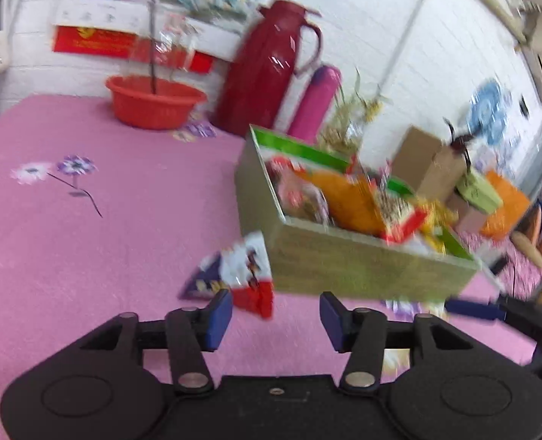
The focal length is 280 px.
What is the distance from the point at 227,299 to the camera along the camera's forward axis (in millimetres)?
120

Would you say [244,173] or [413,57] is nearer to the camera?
[244,173]

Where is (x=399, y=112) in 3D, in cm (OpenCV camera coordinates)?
(41.8, -35.5, 80.8)

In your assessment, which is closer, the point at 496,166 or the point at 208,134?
the point at 208,134

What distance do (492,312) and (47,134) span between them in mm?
554

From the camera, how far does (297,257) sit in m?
0.20

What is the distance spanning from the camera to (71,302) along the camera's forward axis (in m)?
0.14

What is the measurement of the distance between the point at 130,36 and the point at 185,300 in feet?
1.73

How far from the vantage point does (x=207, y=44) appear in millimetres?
488

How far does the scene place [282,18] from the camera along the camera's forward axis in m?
0.44

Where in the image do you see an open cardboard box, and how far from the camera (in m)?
[346,263], 0.212 m

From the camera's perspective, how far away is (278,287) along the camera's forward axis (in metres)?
0.22

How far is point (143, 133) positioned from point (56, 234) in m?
0.26

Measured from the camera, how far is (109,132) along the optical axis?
35.8 centimetres

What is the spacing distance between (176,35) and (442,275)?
1.684 ft

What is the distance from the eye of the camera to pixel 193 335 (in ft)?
0.26

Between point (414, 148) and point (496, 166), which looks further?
point (496, 166)

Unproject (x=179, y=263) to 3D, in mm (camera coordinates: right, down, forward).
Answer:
(-72, 34, 213)
